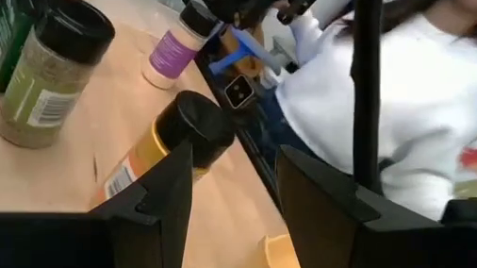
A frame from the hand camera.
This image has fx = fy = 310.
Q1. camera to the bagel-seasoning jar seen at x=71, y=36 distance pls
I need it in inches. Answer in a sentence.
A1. The bagel-seasoning jar seen at x=71, y=36 is at a depth of 7.4 in.

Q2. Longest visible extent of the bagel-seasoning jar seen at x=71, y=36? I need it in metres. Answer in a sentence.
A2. The actual length of the bagel-seasoning jar seen at x=71, y=36 is close to 0.111 m.

